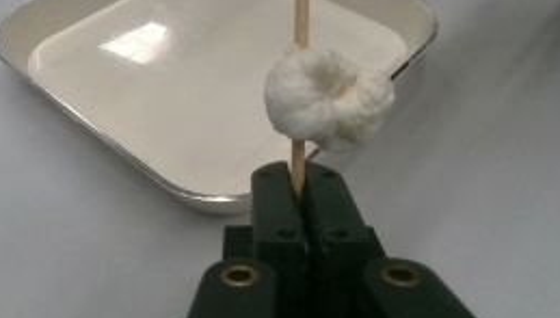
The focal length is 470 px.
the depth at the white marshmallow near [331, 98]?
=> 8.6 cm
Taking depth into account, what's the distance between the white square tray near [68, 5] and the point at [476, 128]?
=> 18.9 cm
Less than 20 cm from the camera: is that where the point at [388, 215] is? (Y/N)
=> Y
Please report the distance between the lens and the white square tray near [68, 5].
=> 21.5 cm
